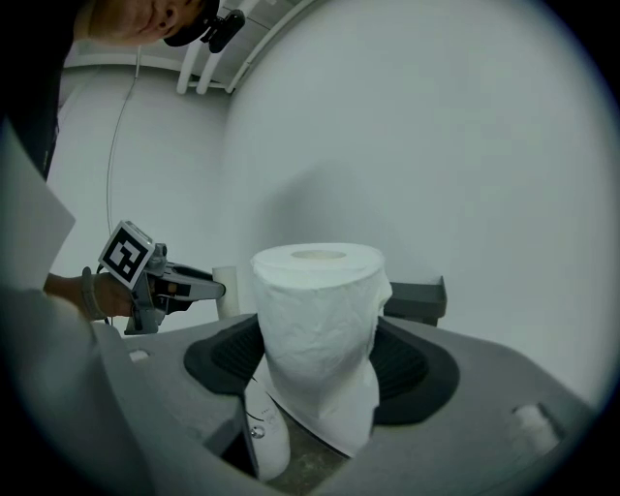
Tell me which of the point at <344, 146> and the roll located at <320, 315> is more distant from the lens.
the point at <344, 146>

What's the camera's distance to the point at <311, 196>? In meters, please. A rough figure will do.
0.36 meters

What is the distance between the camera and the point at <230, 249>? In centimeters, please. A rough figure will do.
81 centimeters

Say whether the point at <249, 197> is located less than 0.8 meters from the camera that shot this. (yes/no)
yes

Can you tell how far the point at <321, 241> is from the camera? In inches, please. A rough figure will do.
14 inches

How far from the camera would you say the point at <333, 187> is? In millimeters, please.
314 millimeters

